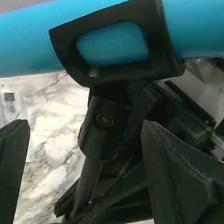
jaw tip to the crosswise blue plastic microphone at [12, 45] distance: 58 millimetres
